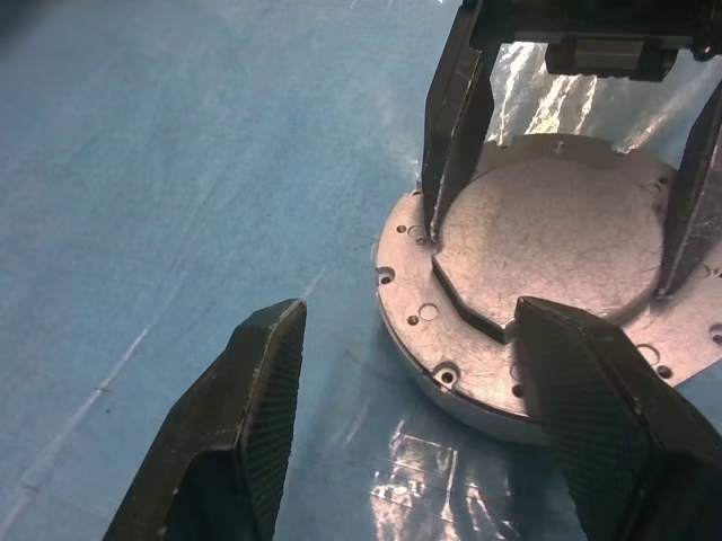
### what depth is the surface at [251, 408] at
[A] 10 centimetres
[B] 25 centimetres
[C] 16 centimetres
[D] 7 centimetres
[D]

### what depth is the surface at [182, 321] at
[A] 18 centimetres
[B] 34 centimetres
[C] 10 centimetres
[A]

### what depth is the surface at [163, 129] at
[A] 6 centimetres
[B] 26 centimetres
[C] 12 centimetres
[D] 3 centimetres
[B]

